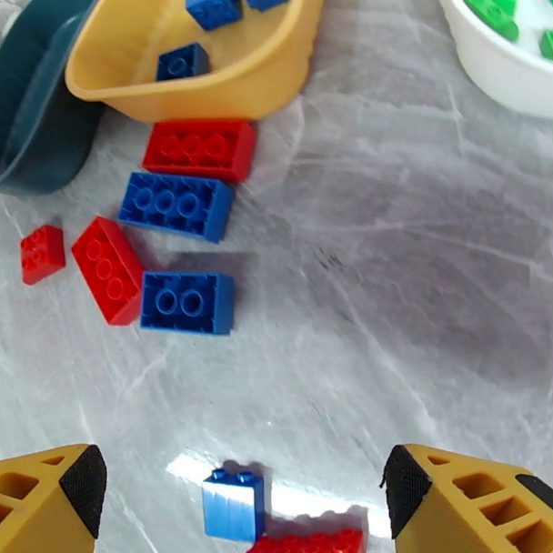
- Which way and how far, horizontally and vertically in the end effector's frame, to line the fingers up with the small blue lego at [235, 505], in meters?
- Go 0.006 meters left and 0.107 meters down.
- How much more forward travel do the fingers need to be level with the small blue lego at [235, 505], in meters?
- It's 0.047 meters.
